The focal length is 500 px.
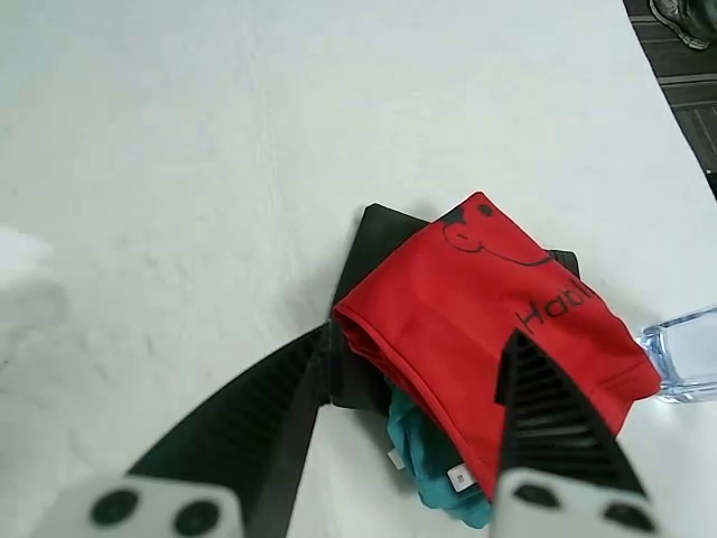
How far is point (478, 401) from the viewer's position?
0.931ft

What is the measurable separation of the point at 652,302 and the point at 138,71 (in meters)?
0.441

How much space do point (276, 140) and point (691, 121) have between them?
1.485m

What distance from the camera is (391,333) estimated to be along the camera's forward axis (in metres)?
0.283

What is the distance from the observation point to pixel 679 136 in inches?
18.23

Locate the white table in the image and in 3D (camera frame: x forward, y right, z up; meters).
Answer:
(223, 135), at (0.386, -0.111, 0.102)

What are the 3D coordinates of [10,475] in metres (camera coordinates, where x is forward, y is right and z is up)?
(0.293, -0.210, -0.121)

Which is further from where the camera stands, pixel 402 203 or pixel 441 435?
pixel 402 203

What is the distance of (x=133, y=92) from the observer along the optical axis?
385mm

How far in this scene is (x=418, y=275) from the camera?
0.301 meters

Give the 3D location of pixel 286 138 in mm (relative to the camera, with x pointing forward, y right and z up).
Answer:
(394, -65, 102)

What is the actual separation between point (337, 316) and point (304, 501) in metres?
0.118

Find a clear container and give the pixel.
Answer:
[686,353]

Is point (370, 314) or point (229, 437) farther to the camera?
point (370, 314)

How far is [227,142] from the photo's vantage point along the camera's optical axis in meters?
0.384

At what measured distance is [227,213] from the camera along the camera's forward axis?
36.6cm

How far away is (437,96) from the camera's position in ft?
1.411

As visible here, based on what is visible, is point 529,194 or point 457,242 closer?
point 457,242

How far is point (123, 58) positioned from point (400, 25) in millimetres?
231
